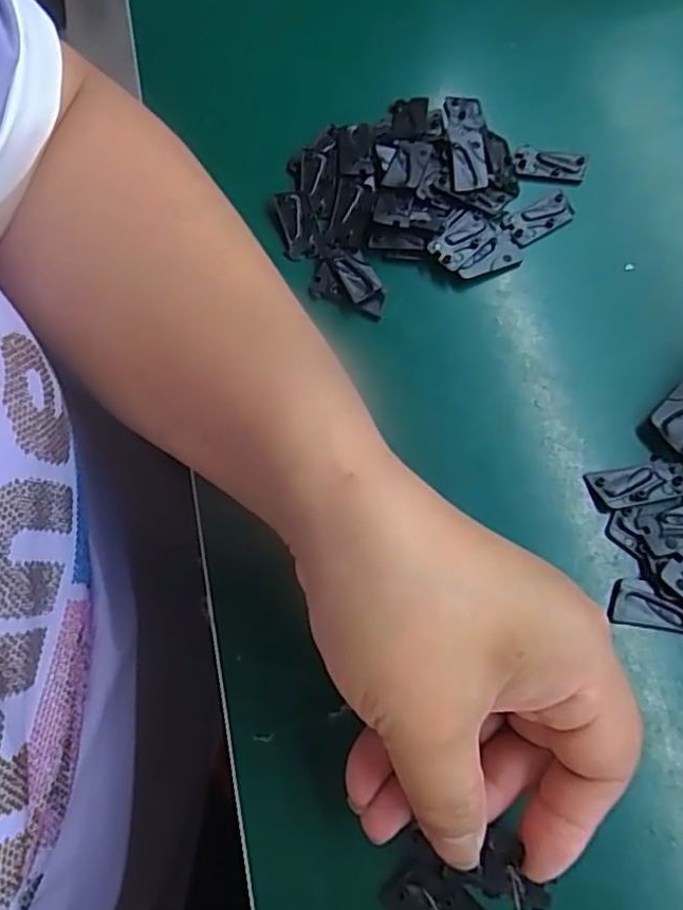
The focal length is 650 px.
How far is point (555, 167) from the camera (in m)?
0.308
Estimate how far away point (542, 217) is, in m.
0.296
